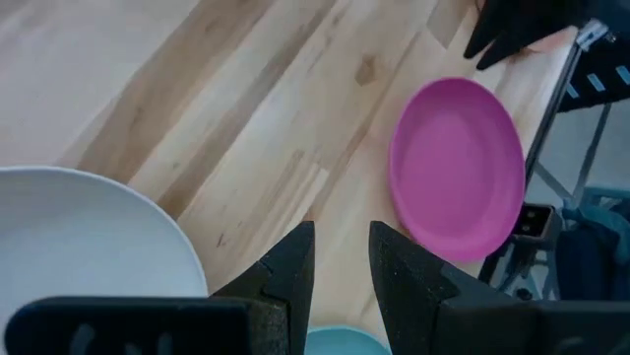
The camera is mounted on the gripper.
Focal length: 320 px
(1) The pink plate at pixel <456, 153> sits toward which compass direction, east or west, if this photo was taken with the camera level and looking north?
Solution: east
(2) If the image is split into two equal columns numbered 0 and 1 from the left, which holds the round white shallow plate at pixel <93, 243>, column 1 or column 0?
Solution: column 0
